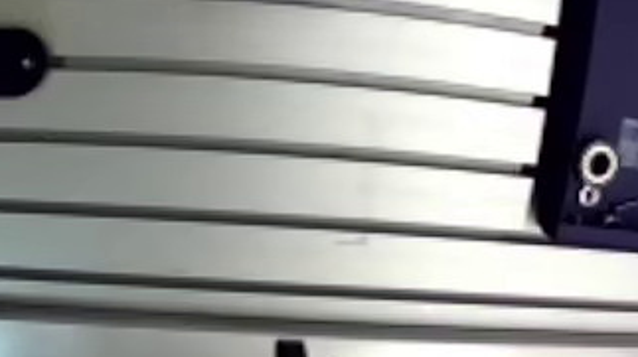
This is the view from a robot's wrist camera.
How far does the spot at 621,91 lie from the point of view of this shot? A rough figure will do.
52 cm

Please tell me the depth of the spot at 633,64 as seen from the camera. A rough figure will do.
51 cm

Find the distance between the spot at 589,99 and the camera. A rough figure will do.
51 cm

How far off is the spot at 315,352 from whoever took this picture? A rough figure will do.
54 cm

Quick one: depth of the spot at 34,73? A rough figure will do.
46 cm

How far back from the lens is the spot at 488,294? A rough figure will do.
55 cm

Tell me how far into the scene the spot at 78,352 sits, measured from the camera. A rough figure will do.
51 cm

